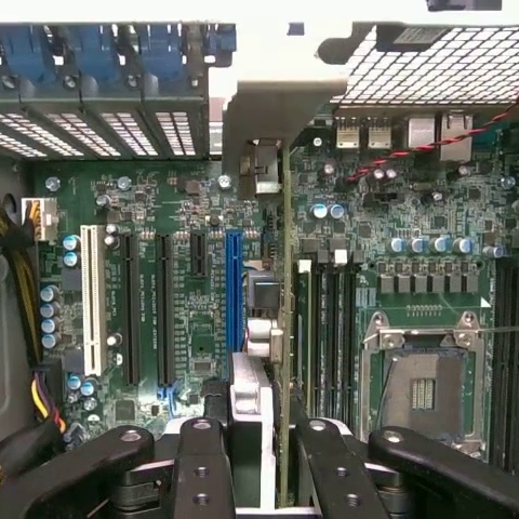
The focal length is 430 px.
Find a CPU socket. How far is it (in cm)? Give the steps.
Pixel: (427, 380)
Edges: (359, 381), (483, 382)
Apparent span = sqrt((483 - 359)^2 + (382 - 381)^2) = 124 px
Real span ≈ 7.8 cm
Depth = focal length * real span / apparent span = 430 * 7.8 / 124 = 27.0 cm
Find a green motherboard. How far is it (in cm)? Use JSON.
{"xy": [183, 216], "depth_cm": 25.1}
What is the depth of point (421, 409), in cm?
26.0
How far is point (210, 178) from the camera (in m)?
0.250
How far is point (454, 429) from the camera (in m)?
0.261
